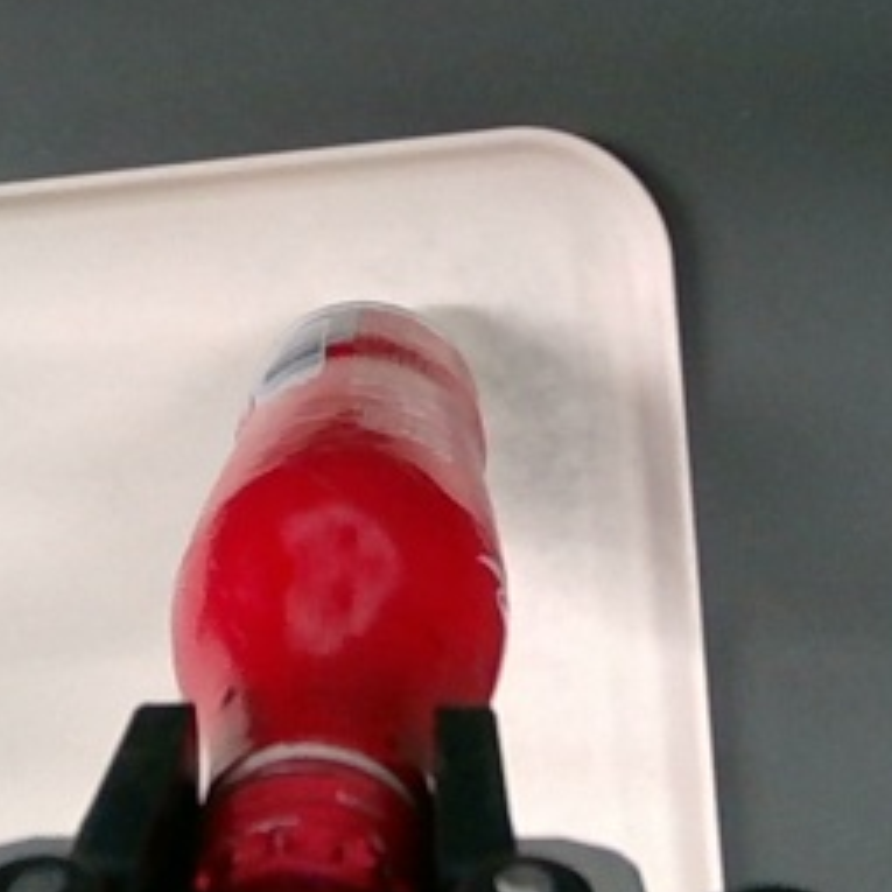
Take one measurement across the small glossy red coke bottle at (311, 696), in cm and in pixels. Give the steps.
Actual span ≈ 3.8 cm
Opposite edges: (190, 696), (484, 696)
Span in the image = 484 - 190 = 294 px
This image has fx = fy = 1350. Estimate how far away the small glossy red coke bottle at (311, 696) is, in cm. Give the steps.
Depth = focal length * actual span / span in the image = 1350 * 3.8 / 294 = 17.4 cm
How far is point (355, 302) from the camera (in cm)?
33.4
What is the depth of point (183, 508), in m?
0.35
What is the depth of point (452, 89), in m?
0.33
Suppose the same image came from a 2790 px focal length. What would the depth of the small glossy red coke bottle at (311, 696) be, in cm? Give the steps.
Depth = focal length * actual span / span in the image = 2790 * 3.8 / 294 = 36.1 cm
